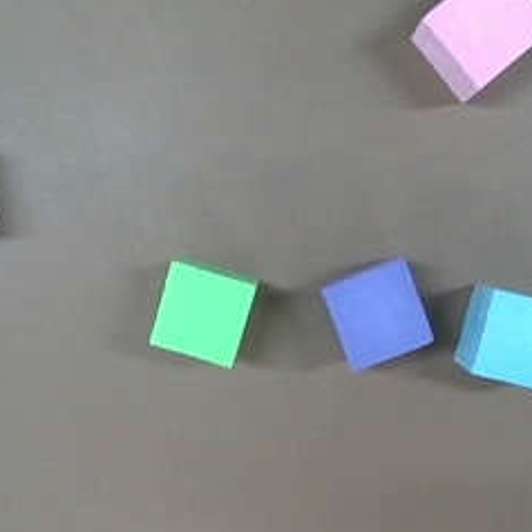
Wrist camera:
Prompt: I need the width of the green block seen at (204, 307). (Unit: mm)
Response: Approx. 58 mm.

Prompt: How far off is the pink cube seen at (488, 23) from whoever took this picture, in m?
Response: Approx. 0.556 m.

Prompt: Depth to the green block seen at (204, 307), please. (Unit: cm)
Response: Approx. 59.2 cm.

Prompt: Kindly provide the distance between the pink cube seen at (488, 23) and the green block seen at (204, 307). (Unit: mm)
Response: Approx. 261 mm.

